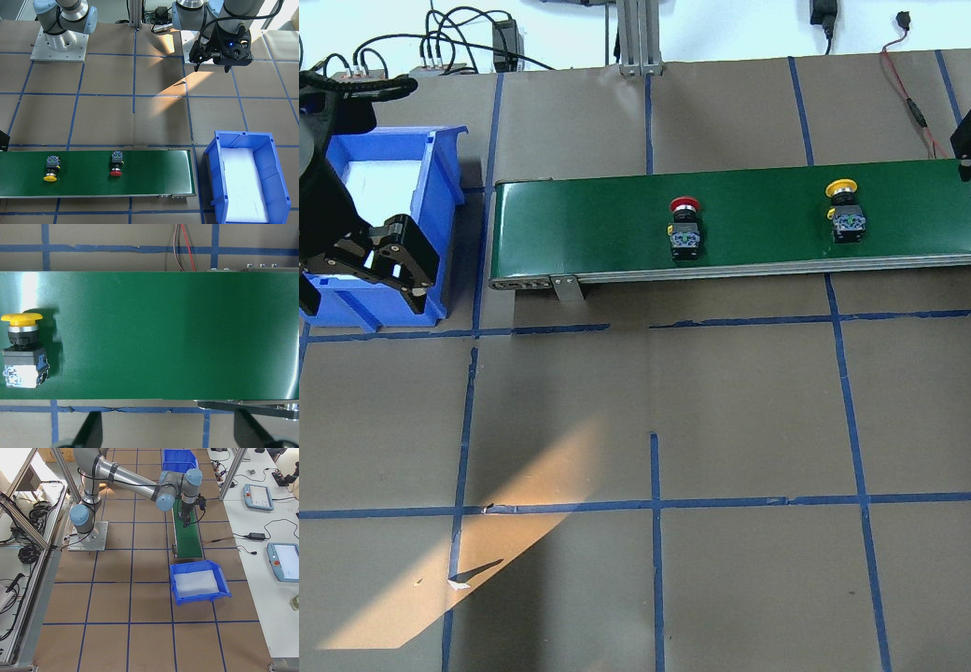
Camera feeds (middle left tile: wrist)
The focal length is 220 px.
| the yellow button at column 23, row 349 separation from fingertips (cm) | 16.9 |
